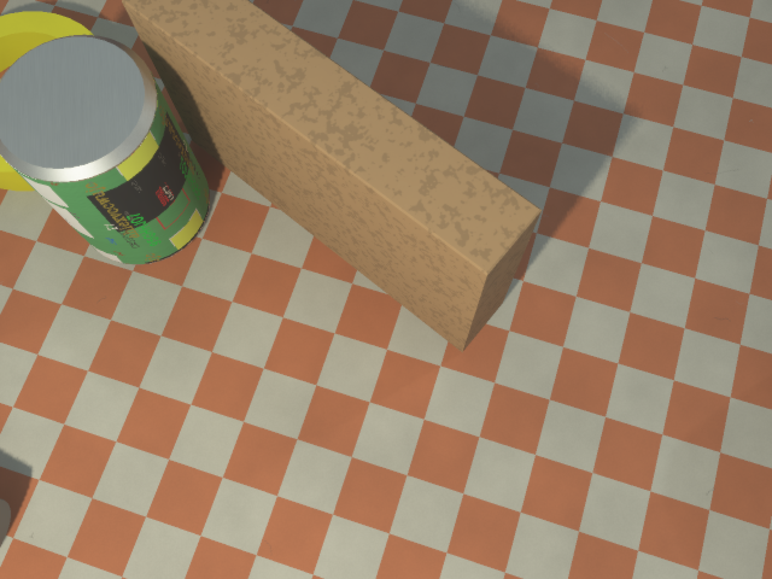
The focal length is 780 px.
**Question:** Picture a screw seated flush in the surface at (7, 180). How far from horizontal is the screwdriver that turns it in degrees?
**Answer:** 0 deg

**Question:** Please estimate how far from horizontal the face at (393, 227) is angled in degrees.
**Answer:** 90 deg

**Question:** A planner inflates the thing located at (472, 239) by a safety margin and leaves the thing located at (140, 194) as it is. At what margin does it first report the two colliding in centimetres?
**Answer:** 0.9 centimeters

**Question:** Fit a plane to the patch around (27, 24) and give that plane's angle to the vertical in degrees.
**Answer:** 90 deg

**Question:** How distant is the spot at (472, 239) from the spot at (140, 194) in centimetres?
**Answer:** 16.1 centimeters

